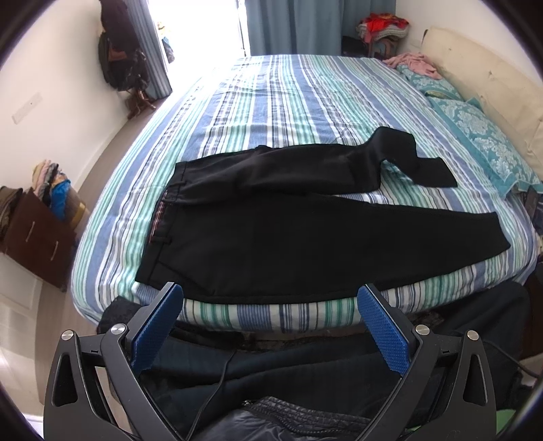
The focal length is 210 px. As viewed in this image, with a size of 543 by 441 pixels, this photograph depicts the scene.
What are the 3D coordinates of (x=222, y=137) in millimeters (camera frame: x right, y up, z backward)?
(-145, 271, -603)

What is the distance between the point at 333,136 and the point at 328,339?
54.0 centimetres

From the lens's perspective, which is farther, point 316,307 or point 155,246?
point 155,246

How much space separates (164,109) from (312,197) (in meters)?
0.88

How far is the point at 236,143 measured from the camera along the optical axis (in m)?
0.58

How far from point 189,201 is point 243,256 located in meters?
0.18

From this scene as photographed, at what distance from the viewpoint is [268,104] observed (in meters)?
0.71

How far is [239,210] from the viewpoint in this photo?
1.346ft

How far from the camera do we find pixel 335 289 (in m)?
0.32

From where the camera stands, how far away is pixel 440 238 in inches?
13.53

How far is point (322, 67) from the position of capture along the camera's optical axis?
103.3 cm

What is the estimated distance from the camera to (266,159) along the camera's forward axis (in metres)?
0.46

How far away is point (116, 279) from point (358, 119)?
0.87m

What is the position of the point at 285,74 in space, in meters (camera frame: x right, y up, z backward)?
(0.093, 0.822, -0.934)

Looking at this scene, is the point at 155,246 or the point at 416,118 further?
the point at 416,118

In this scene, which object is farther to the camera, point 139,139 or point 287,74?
point 287,74

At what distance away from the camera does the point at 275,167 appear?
1.473 ft

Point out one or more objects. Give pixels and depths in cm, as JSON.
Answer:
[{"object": "bed", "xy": [272, 102], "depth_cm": 72.6}]
